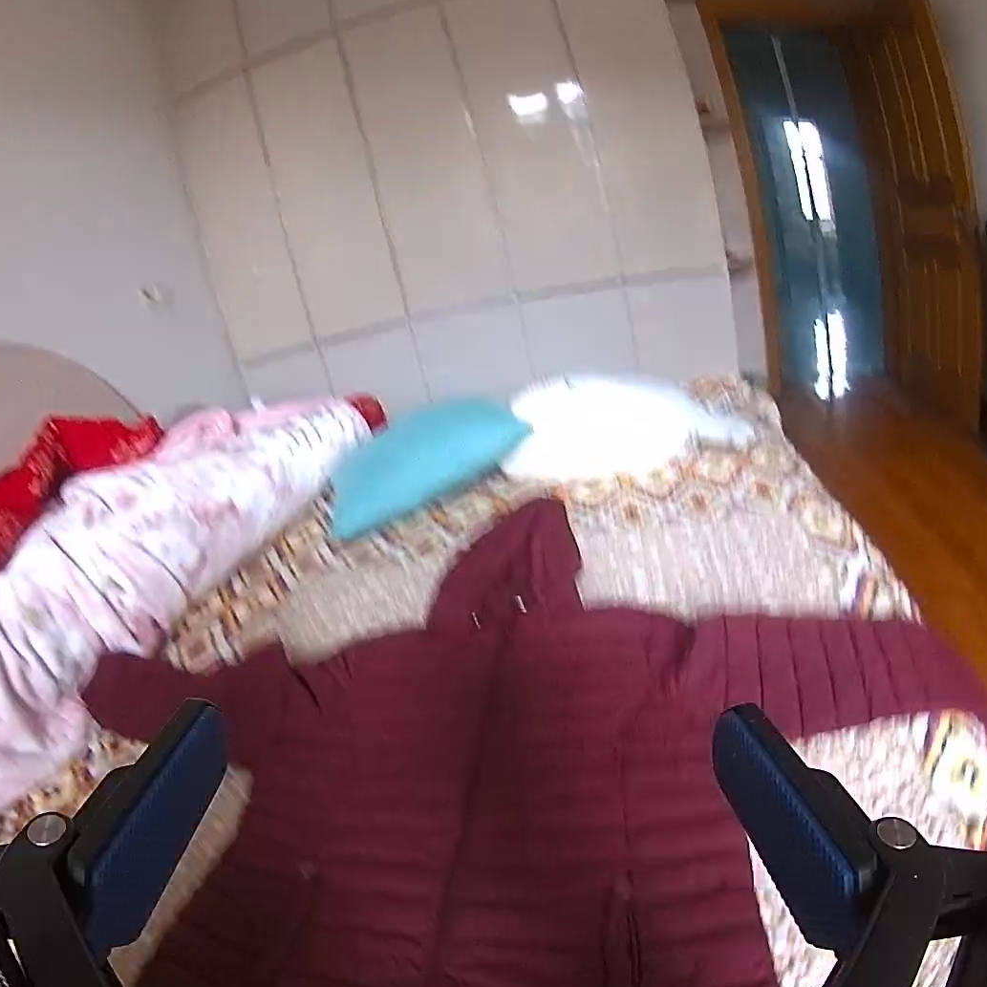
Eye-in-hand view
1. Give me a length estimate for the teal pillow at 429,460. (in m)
0.392 metres
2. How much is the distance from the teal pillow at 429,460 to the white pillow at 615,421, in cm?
36.6 centimetres
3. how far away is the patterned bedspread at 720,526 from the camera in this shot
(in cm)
81.8 centimetres
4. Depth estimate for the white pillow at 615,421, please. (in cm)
110.0 centimetres
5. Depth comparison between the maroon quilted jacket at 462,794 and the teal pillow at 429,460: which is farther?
the teal pillow
